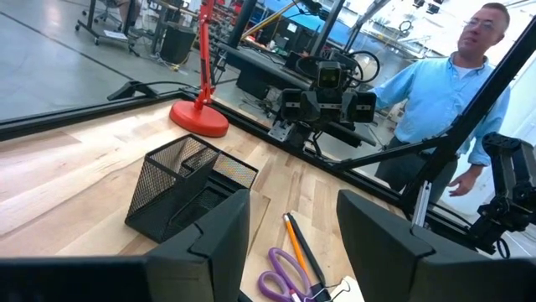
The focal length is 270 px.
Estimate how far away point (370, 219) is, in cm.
7.8
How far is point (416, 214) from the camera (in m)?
0.69
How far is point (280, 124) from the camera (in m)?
0.84
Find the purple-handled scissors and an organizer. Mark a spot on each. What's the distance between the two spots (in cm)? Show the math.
Purple-handled scissors: pixel (278, 276), depth: about 34.9 cm
Organizer: pixel (193, 175), depth: about 36.0 cm
Offset in the image plane: about 17.2 cm
Depth offset = 36.0 - 34.9 = 1.1 cm
Straight-line distance = sqrt(offset in the image plane^2 + depth offset^2) = sqrt(17.2^2 + 1.1^2) = 17.2 cm
